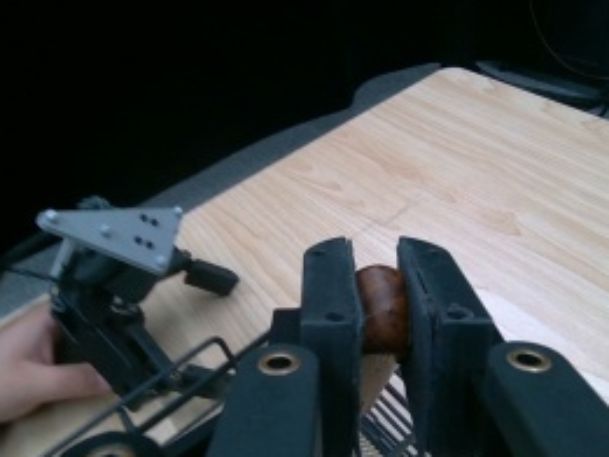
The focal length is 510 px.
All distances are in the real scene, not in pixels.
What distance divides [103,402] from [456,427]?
34.7 centimetres

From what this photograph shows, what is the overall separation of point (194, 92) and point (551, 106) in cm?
105.5

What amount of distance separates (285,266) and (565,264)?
0.223 metres

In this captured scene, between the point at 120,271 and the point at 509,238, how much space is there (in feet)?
0.964

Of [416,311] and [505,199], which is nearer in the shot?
[416,311]

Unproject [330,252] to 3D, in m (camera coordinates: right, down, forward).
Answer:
(0.005, 0.005, 0.100)

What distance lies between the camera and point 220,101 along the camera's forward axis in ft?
4.734

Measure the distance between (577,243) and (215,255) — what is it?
30.4 centimetres

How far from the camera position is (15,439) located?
1.188 ft

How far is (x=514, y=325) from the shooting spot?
1.133 feet

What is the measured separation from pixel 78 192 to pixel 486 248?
1.216 meters

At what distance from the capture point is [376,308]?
0.092m

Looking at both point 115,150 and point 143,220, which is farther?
point 115,150

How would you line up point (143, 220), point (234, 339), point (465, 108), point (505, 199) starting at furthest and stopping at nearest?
point (465, 108), point (505, 199), point (234, 339), point (143, 220)

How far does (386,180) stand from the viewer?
49.0 centimetres

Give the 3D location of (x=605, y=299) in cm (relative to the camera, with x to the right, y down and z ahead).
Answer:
(21.2, 5.0, 34.4)

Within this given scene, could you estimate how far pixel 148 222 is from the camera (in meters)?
0.314

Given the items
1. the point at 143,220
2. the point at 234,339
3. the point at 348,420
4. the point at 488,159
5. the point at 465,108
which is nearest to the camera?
the point at 348,420

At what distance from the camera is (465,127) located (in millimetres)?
528

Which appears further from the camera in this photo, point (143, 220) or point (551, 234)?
point (551, 234)

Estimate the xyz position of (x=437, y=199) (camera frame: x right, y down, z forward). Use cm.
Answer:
(12.1, -2.6, 45.6)

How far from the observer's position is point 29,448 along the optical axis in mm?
354

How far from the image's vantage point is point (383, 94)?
1.660 metres
